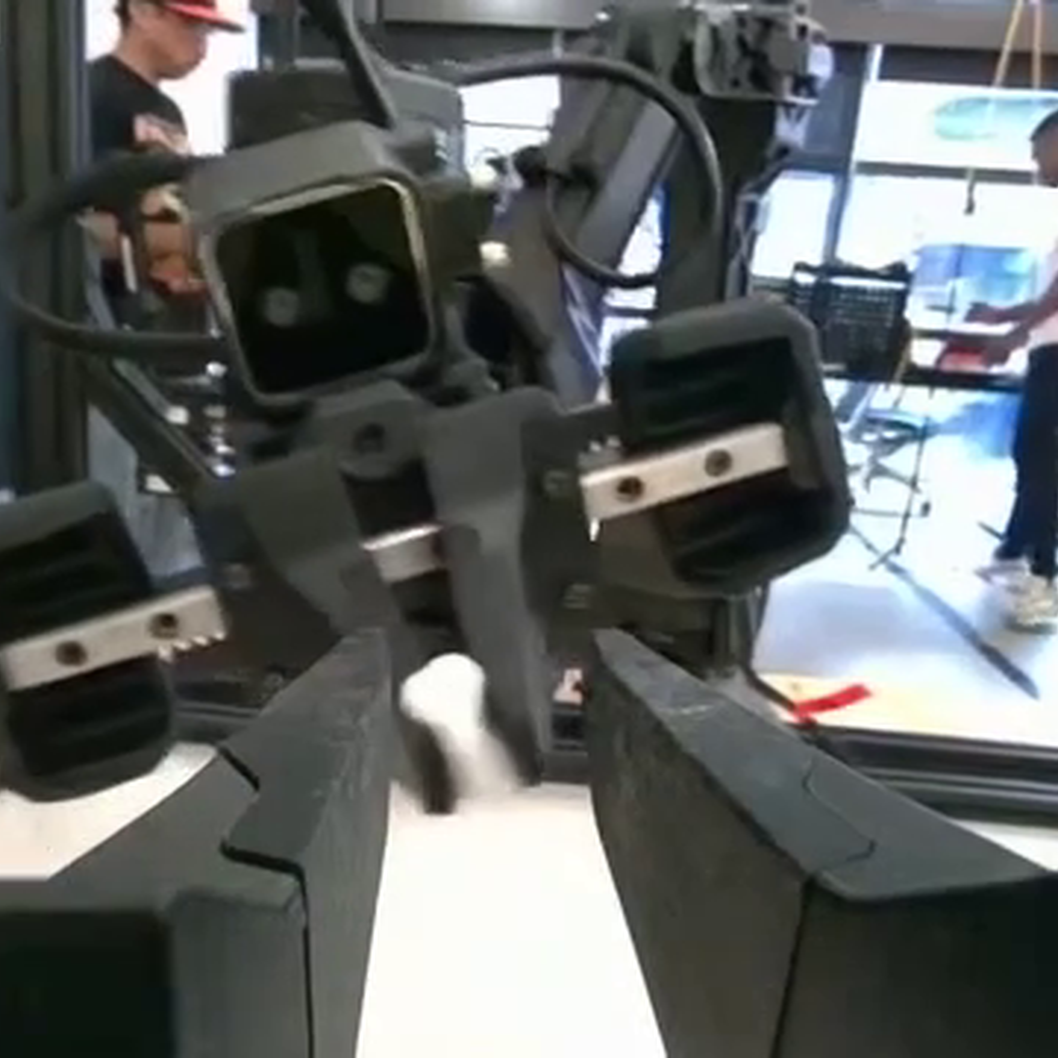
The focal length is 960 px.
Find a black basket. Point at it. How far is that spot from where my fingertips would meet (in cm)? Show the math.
Where the fingertips would meet: pixel (510, 685), depth: about 10.9 cm
Black basket: pixel (850, 298), depth: about 369.6 cm
Forward = object depth - fingertip depth = 369.6 - 10.9 = 358.7 cm
Right of the fingertips: about 167.0 cm
Down from the fingertips: about -88.6 cm
Distance = sqrt(forward^2 + right^2 + down^2) = sqrt(358.7^2 + 167.0^2 + (-88.6)^2) = 405.5 cm
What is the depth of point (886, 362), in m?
3.725
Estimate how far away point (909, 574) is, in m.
3.724
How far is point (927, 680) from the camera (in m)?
2.767
